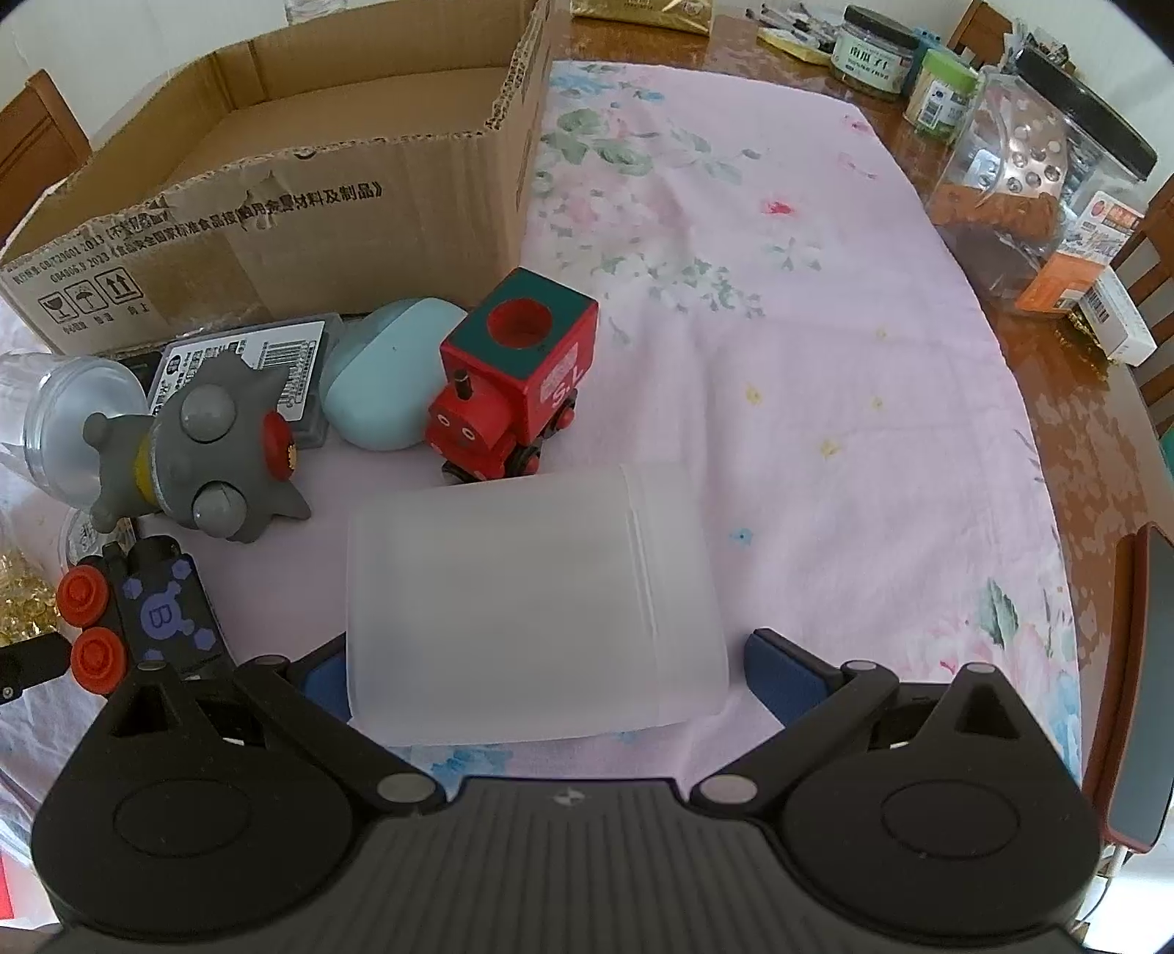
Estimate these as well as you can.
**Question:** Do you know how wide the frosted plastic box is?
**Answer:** Roughly 0.08 m.

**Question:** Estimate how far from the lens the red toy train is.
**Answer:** Roughly 0.13 m.

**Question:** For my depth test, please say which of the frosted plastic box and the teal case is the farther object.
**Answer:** The teal case.

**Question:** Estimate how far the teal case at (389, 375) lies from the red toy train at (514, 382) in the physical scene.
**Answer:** Roughly 0.05 m.

